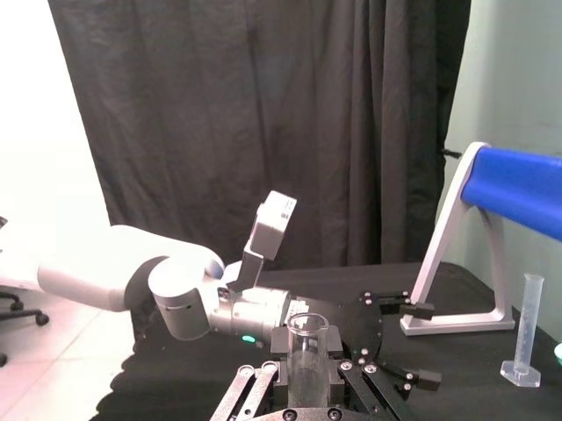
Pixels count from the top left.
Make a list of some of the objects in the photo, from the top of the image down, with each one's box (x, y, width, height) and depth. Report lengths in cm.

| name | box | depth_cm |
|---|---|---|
| black curtain | [49, 0, 421, 268] | 116.9 |
| black office chair | [0, 217, 49, 150] | 190.1 |
| clear graduated cylinder | [501, 274, 43, 113] | 41.7 |
| clear graduated cylinder | [287, 313, 42, 95] | 12.8 |

